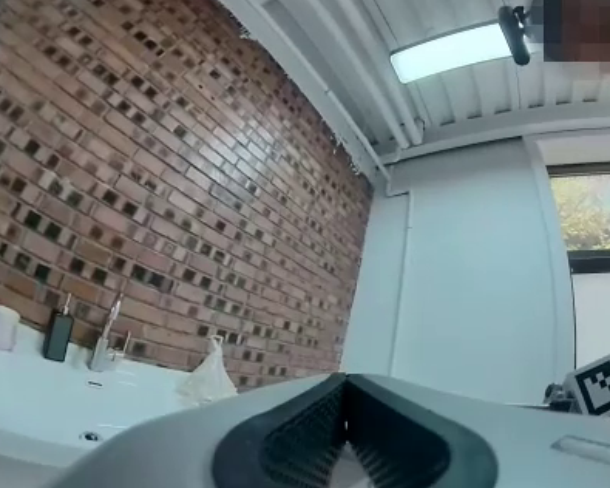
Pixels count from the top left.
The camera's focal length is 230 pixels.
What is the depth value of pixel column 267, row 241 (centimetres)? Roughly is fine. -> 116 centimetres.
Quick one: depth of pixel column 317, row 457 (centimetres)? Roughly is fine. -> It's about 7 centimetres away.
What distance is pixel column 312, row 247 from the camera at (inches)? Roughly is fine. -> Close to 55 inches.
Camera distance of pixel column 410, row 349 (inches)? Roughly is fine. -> The camera is 48 inches from pixel column 410, row 349.
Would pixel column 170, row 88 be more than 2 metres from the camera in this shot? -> No
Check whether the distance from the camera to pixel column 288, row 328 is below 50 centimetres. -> No
